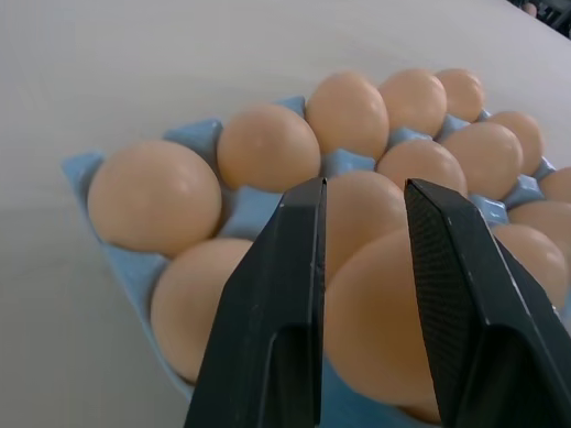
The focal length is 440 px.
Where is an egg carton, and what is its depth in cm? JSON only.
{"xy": [251, 207], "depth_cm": 14.6}
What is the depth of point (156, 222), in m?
0.127
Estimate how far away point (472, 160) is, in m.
0.205
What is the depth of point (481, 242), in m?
0.069
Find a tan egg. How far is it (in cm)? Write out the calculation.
Location: (155, 191)
Opposite edges: (90, 187), (220, 206)
Span in pixels = √((220 − 90)² + (206 − 187)²) = 131 px
Real span ≈ 3.8 cm
Distance = focal length × real span ÷ span in pixels = 440 × 3.8 ÷ 131 = 12.8 cm
